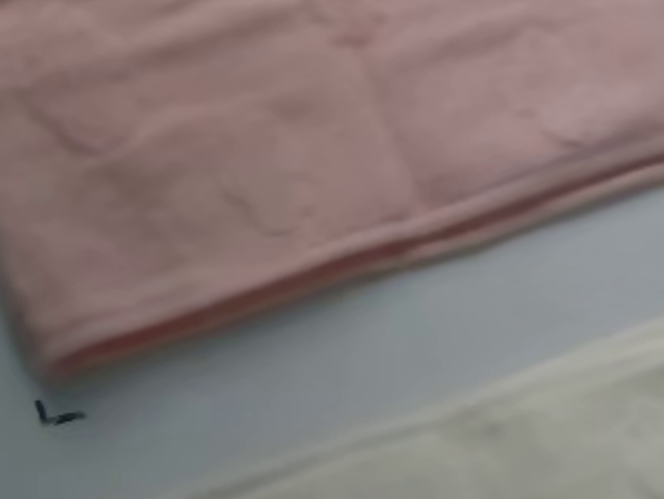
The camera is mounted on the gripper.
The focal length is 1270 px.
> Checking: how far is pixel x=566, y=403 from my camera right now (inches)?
13.6 in
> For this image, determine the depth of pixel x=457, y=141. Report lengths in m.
0.366 m
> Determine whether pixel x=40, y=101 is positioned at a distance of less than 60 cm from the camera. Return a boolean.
true
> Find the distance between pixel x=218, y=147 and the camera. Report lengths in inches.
14.2 in
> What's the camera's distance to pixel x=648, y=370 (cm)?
34.9 cm
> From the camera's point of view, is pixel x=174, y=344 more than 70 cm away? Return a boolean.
false
